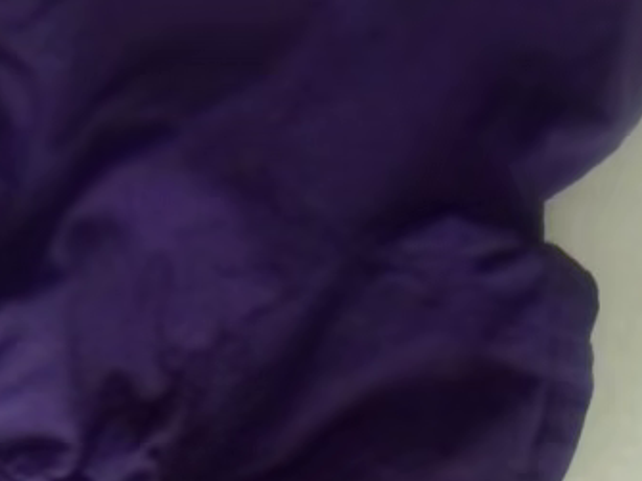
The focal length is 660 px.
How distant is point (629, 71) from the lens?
0.933ft

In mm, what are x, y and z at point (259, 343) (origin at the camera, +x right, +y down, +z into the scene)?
(-21, 34, 221)

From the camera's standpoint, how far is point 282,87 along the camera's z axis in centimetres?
24.4

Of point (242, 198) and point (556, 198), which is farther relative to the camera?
point (556, 198)

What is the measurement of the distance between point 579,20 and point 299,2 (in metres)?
0.130

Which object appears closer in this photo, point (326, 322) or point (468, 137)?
point (326, 322)

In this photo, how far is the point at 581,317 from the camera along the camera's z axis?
242mm

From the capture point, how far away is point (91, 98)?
0.226 meters

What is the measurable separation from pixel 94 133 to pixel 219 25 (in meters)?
0.062

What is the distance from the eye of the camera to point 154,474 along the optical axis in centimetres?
20.2

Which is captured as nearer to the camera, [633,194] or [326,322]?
[326,322]

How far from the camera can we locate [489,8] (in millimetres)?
273

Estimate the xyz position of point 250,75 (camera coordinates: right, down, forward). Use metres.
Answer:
(-0.027, -0.062, 0.242)

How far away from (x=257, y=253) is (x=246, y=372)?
4.0 centimetres

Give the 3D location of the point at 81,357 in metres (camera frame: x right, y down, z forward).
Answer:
(-0.077, 0.035, 0.200)

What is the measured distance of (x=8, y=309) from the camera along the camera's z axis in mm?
198

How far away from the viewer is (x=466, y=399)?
0.744 ft

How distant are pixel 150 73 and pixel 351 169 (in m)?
0.082

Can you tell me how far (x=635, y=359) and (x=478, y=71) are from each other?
0.466 ft

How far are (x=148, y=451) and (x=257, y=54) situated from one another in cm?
14.8

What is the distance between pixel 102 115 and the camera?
0.226 metres
